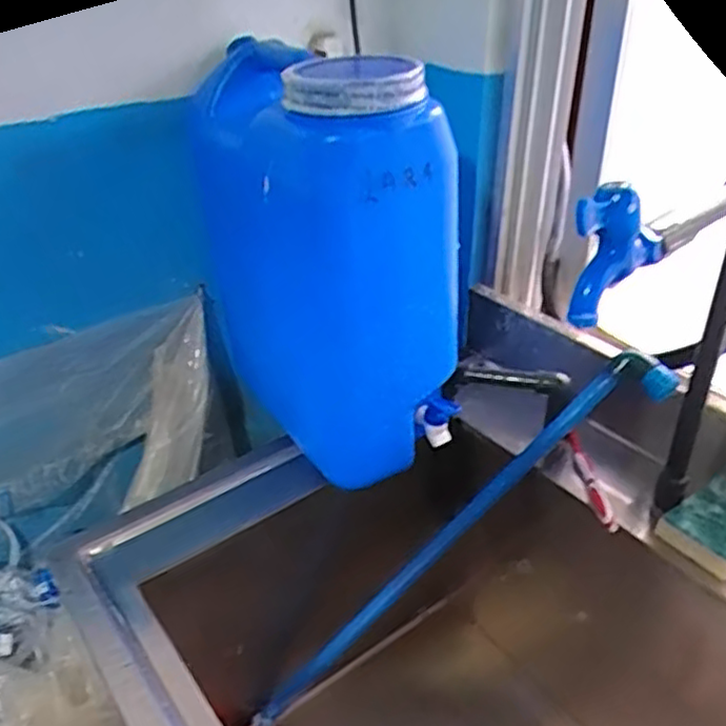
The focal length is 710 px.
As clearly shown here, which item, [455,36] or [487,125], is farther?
[455,36]

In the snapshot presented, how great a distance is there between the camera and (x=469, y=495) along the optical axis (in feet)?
2.76

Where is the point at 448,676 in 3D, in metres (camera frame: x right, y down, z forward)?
(0.121, 0.441, 0.995)

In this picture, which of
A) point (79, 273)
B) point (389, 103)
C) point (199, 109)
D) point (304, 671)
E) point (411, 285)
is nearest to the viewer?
point (389, 103)

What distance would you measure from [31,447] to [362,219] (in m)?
0.53

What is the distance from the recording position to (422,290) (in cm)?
66.6

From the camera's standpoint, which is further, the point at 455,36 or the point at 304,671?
the point at 455,36

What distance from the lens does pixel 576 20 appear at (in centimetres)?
85.6

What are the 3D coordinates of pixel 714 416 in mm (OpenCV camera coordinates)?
(347, 52, 695)

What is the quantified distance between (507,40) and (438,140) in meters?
0.31

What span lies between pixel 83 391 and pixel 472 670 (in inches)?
25.58

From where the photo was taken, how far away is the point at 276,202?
0.62 metres

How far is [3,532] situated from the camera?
912 mm

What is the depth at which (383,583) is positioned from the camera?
84.2 cm

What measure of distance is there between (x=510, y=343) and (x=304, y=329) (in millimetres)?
305

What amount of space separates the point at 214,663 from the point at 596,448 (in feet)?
1.68

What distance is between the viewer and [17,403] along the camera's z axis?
0.83 meters

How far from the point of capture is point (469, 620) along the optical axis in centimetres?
100.5

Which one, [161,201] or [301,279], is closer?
[301,279]

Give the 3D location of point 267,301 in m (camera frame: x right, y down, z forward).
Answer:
(-0.101, -0.066, 0.752)

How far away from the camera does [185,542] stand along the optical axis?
0.76m

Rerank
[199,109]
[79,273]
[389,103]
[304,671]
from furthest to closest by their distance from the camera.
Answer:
[79,273] → [304,671] → [199,109] → [389,103]

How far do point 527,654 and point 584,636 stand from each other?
8.3cm
